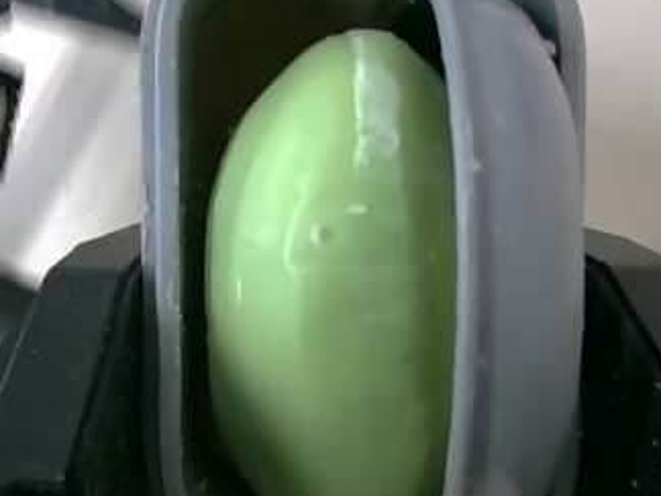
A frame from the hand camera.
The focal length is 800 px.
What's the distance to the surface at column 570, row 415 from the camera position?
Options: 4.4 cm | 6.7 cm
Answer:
6.7 cm
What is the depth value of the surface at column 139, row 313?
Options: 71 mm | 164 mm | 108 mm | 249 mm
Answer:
71 mm
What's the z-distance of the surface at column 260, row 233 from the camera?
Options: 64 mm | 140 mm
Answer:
64 mm
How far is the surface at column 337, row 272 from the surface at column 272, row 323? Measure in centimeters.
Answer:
0.7 cm
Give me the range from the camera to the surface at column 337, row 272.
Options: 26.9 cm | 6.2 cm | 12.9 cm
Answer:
6.2 cm
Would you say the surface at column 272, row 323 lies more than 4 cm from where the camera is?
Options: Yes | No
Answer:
Yes
